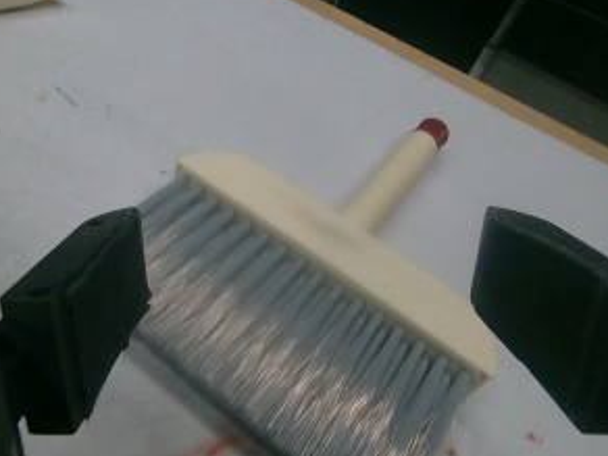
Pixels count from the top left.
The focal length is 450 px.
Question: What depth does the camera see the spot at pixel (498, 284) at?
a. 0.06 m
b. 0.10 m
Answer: b

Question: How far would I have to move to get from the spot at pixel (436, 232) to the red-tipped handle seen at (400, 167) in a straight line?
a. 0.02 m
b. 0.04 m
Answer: b

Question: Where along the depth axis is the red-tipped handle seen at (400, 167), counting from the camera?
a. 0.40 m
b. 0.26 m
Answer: b

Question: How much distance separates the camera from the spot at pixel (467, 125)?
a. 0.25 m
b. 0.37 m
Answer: b

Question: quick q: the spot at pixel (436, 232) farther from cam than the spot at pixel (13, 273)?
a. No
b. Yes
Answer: b

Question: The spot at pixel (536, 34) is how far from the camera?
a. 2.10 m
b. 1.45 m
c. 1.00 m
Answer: b

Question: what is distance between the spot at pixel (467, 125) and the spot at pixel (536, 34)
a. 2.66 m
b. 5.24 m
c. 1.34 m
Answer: c

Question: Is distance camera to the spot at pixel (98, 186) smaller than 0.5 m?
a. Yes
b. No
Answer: a

